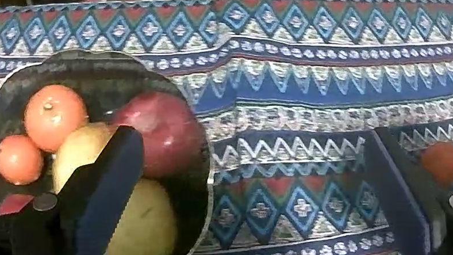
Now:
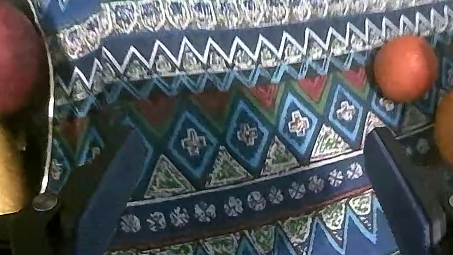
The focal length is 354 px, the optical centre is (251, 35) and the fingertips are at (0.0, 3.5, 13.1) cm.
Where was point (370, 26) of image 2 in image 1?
[416, 134]
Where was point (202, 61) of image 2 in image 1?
[308, 154]
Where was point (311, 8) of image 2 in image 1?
[378, 120]
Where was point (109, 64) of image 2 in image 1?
[245, 151]
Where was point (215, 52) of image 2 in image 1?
[316, 148]
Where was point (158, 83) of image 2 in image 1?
[280, 167]
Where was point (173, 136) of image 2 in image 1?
[289, 204]
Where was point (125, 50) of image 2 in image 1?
[256, 142]
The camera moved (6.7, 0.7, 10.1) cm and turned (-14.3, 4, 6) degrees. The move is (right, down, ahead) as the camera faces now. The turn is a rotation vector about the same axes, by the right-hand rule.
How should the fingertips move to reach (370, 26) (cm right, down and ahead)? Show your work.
Same point in image 1: (416, 134)
Lens distortion: too large to triangulate
Estimated depth ≈ 26.8 cm
Right of the camera ≈ 9.4 cm
Down from the camera ≈ -0.7 cm
Offset = (right, down, depth) − fingertips = (9.4, -0.7, 26.8) − (0.0, 3.5, 13.1) = (9.4, -4.2, 13.7) cm
Would the fingertips close on that exact spot? no
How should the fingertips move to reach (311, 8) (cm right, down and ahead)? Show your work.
Same point in image 1: (378, 120)
Lens distortion: too large to triangulate
Estimated depth ≈ 26.6 cm
Right of the camera = (x − centre x) × depth / focal length = (311 − 251) × 26.6 / 354 = 4.5 cm
Down from the camera = (y − centre y) × depth / focal length = (8 − 35) × 26.6 / 354 = -2.0 cm
Offset = (right, down, depth) − fingertips = (4.5, -2.0, 26.6) − (0.0, 3.5, 13.1) = (4.5, -5.5, 13.5) cm
Would the fingertips close on that exact spot? no
